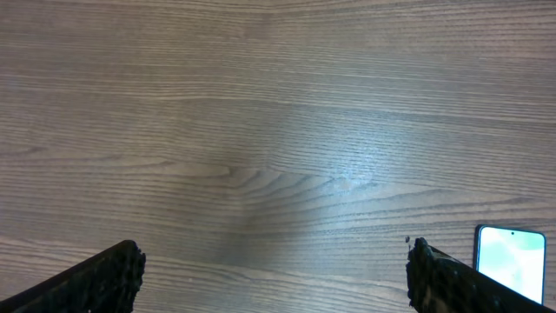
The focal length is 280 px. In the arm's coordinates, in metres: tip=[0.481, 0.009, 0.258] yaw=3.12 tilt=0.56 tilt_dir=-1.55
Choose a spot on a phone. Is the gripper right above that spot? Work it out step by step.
Phone: pixel (510, 249)
Going straight down, the gripper lands at: (283, 205)
Offset right in the image ≈ 0.270 m
Offset up in the image ≈ -0.049 m
Image right, in the arm's axes = (cos(yaw), sin(yaw)) = (cos(3.12), sin(3.12)) = (-1.000, 0.022)
Image up, in the arm's axes = (-sin(yaw), cos(yaw)) = (-0.022, -1.000)
Move = offset right × image right + offset up × image up = 0.270 × (-1.000, 0.022) + (-0.049) × (-0.022, -1.000) = (-0.269, 0.055) m
Goal = tip + move = (0.481, 0.009) + (-0.269, 0.055) = (0.212, 0.064) m
Length of the move = √((-0.269)² + 0.055²) = 0.275 m
Lined up (within 0.02 m)? 0.275 ≥ 0.02, so no
